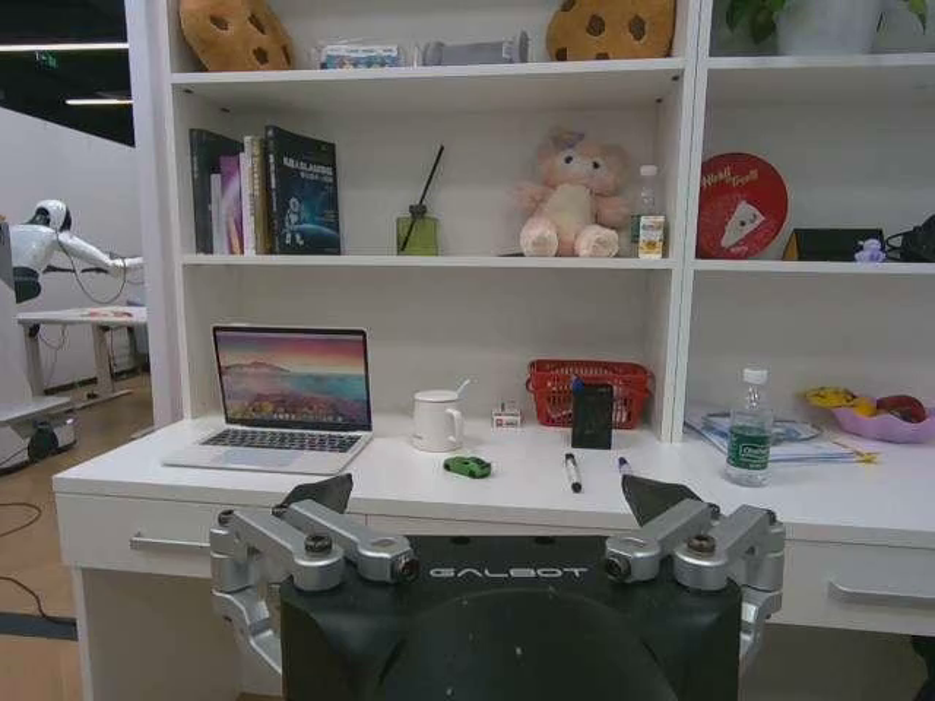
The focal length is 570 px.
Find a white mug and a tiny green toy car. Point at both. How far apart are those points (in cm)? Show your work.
White mug: at (440, 422), depth ≈ 100.7 cm
Tiny green toy car: at (475, 468), depth ≈ 88.8 cm
Difference in the image plane ≈ 8.1 cm
Depth difference = 100.7 - 88.8 = 11.9 cm
Total distance = √(difference in the image plane² + depth difference²) = √(8.1² + 11.9²) = 14.4 cm
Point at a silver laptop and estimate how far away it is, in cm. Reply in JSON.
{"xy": [294, 383], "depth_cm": 107.9}
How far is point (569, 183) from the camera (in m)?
1.18
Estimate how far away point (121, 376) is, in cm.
546.1
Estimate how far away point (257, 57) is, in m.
1.15
